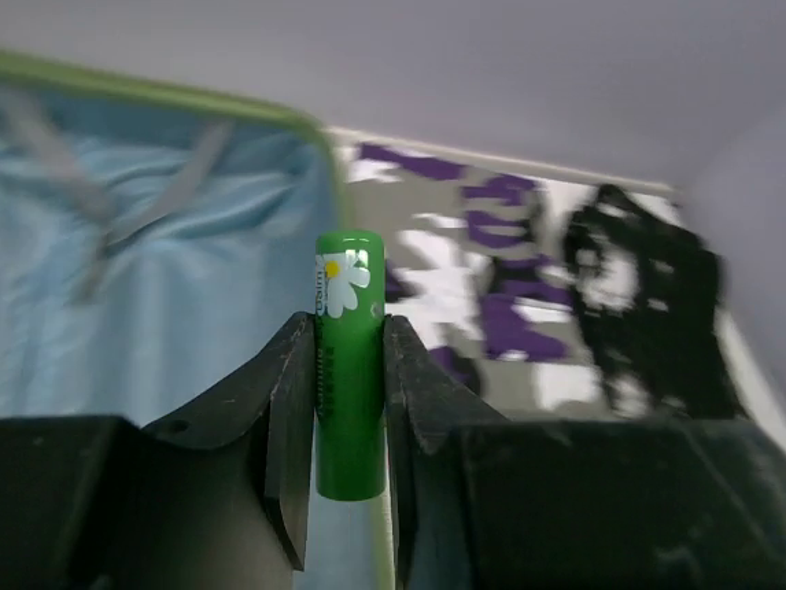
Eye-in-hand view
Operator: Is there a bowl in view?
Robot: No.
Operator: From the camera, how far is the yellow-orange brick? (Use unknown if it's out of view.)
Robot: unknown
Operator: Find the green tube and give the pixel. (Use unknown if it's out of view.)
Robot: (349, 371)
